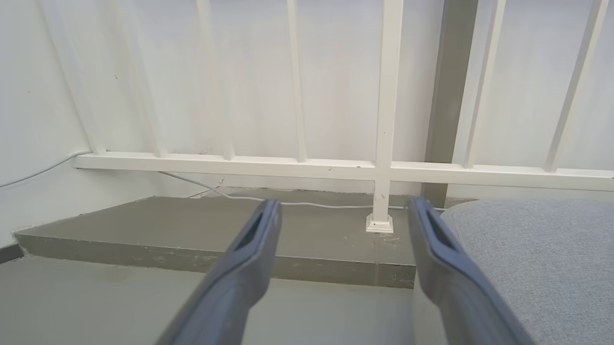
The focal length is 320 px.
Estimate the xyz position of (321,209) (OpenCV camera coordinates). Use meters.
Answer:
(0.048, 0.111, 0.950)

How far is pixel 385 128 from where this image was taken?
0.722 m

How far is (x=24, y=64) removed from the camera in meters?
0.797

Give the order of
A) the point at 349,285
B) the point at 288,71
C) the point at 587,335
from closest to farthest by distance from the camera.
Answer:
1. the point at 587,335
2. the point at 349,285
3. the point at 288,71

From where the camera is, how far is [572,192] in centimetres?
73.9

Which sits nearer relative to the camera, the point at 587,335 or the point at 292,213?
the point at 587,335

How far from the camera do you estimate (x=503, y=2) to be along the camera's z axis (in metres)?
0.574

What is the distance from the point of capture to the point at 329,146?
1.043 meters

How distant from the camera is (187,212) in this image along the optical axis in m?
0.981

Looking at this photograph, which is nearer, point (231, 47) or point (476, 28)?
point (476, 28)

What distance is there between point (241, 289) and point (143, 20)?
1036 mm

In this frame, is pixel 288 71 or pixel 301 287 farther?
pixel 288 71

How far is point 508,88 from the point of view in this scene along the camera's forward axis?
841mm

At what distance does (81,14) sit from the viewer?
821 mm

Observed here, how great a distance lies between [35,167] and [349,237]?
0.867 m

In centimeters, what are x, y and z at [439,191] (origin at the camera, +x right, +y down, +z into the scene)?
(41.7, 6.0, 95.3)

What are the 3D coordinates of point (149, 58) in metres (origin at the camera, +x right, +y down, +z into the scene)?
(-0.452, -0.329, 0.946)

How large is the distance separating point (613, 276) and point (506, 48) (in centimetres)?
71.5

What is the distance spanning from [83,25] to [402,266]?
99.4 cm

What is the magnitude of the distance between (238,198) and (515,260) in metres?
0.844

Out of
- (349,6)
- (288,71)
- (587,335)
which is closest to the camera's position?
(587,335)

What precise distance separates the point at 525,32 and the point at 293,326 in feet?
3.038

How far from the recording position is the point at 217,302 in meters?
0.073
